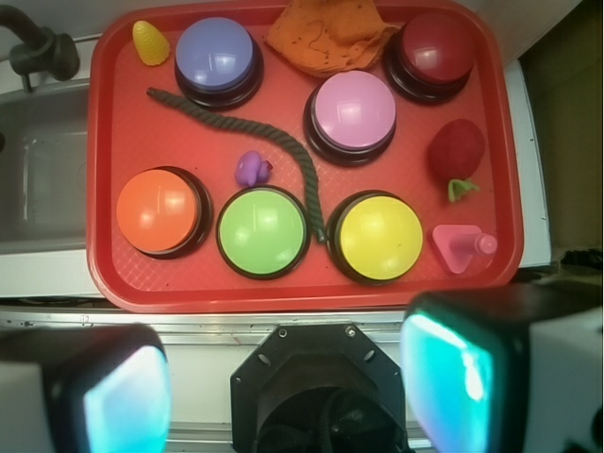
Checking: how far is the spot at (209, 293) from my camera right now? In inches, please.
about 11.5 inches

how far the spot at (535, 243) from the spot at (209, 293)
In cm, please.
about 33.5 centimetres

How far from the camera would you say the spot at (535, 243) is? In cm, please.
about 30.6 centimetres

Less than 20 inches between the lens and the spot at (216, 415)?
yes

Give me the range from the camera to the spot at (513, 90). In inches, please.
about 12.5 inches

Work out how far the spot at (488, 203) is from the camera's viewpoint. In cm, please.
about 30.0 centimetres

